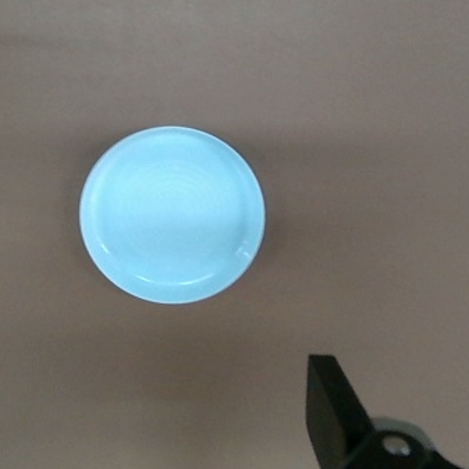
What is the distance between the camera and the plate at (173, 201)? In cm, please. 55.5 centimetres
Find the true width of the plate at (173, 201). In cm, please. 18.7 centimetres
